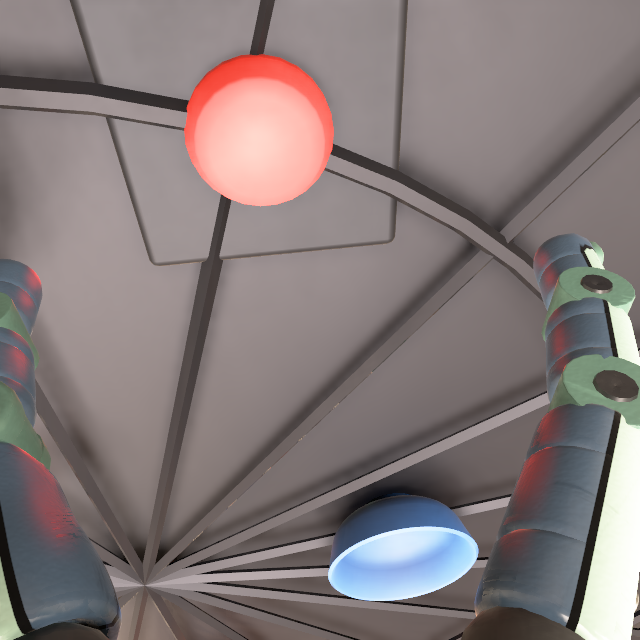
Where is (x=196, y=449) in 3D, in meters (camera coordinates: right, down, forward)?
(-0.072, 0.076, 0.298)

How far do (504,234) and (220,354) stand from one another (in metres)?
0.143

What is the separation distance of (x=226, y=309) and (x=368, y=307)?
6.7 centimetres

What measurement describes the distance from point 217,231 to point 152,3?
0.245ft

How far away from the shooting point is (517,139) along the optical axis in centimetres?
19.9

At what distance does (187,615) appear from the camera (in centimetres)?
43.8

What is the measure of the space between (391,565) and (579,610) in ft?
1.220

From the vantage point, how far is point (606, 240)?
235 mm

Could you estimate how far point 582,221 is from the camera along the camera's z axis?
0.227m

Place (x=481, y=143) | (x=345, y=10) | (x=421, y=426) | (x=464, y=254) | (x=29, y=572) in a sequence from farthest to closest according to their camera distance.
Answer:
(x=421, y=426) → (x=464, y=254) → (x=481, y=143) → (x=345, y=10) → (x=29, y=572)

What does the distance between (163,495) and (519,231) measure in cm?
23.8

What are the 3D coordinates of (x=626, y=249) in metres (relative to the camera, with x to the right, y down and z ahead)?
(0.144, -0.033, 0.240)

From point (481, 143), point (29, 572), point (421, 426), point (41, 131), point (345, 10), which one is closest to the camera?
point (29, 572)

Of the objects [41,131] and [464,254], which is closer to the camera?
[41,131]

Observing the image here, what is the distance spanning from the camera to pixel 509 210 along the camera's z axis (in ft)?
0.720

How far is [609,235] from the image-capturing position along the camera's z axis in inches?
9.20

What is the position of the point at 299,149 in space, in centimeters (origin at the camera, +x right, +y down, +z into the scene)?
(-0.7, -5.5, 16.3)

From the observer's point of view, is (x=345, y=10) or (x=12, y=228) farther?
(x=12, y=228)

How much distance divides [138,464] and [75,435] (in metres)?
0.041

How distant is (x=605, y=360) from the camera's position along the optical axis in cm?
6.3

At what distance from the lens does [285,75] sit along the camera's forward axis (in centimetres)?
15.5

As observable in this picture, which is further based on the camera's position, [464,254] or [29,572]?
[464,254]

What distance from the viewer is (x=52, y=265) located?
212 millimetres
